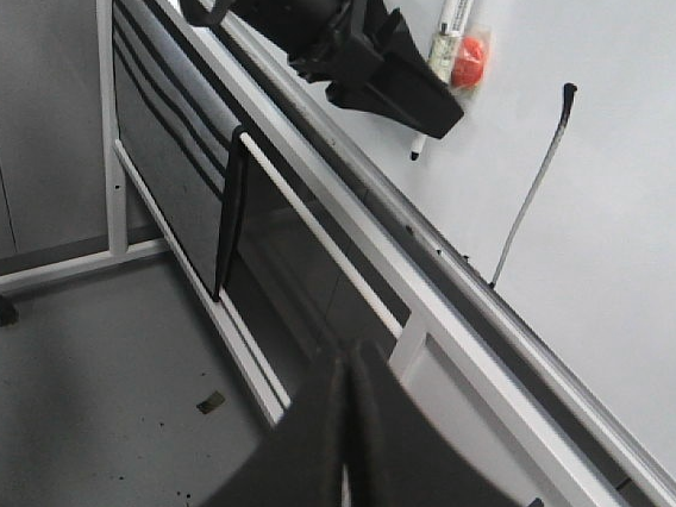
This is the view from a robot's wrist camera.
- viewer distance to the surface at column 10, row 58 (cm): 90.5
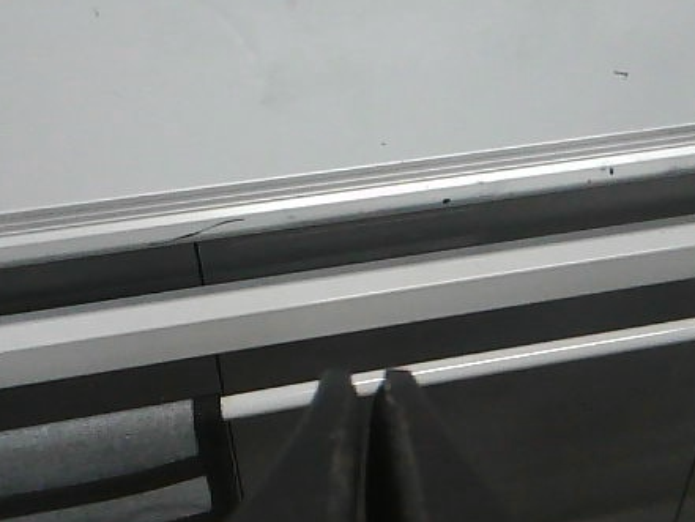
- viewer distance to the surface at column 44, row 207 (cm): 26.3
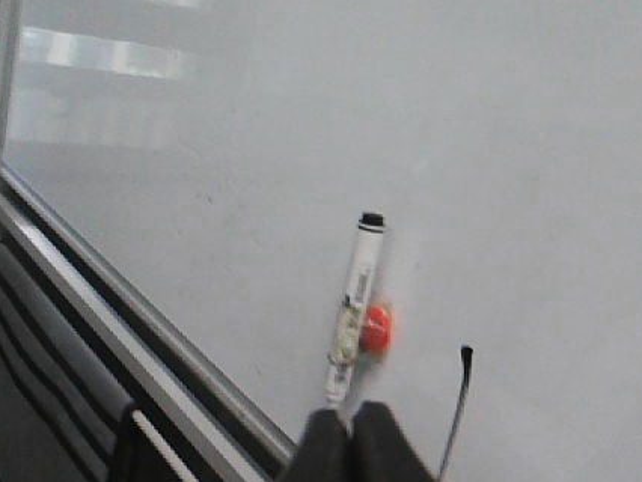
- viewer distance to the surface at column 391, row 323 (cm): 42.9
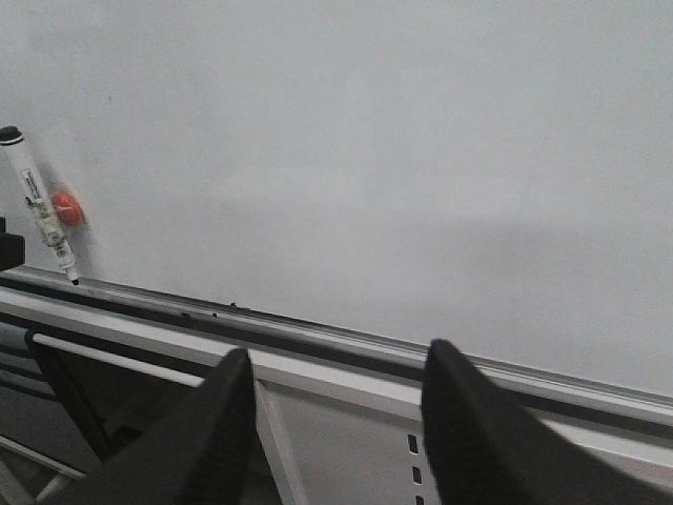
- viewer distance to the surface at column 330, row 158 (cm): 28.5
